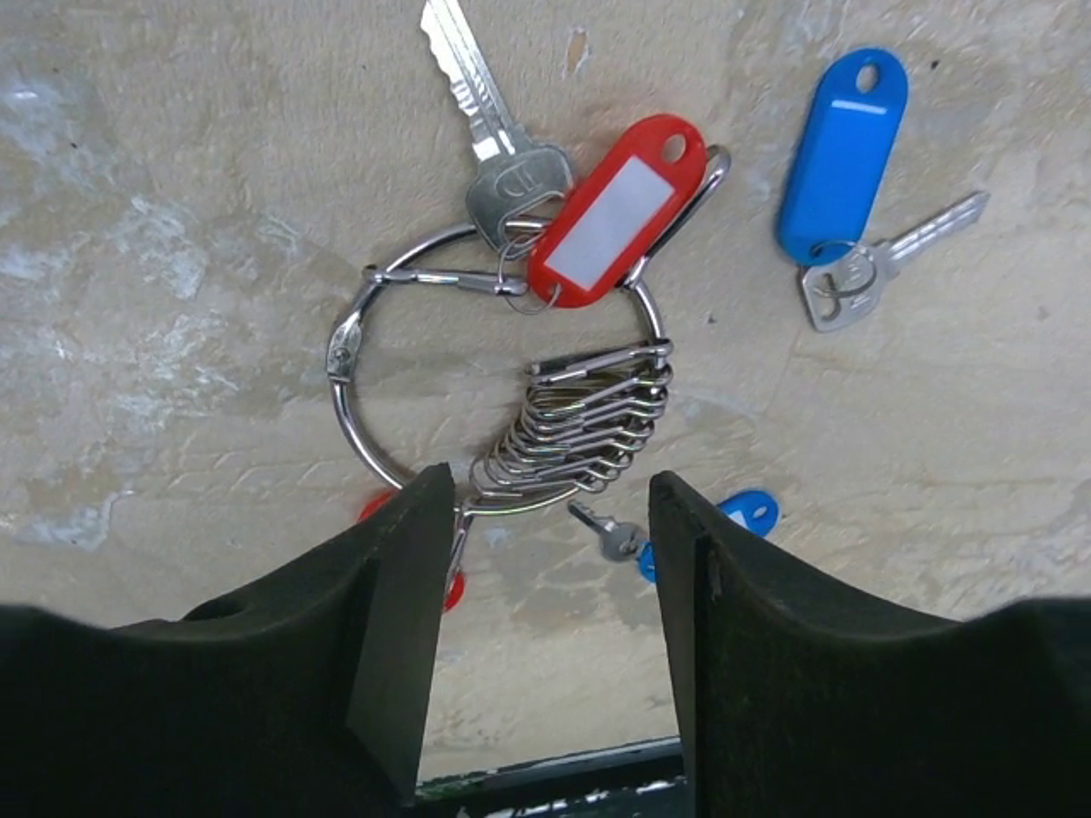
Would shifting the silver key at [524, 171] a little to the right in the picture bring it closer to the blue tag at [849, 135] there?
yes
If a hook dragged the blue tag at [849, 135] horizontally until it lined up with the picture's centre, would it move left or right?
left
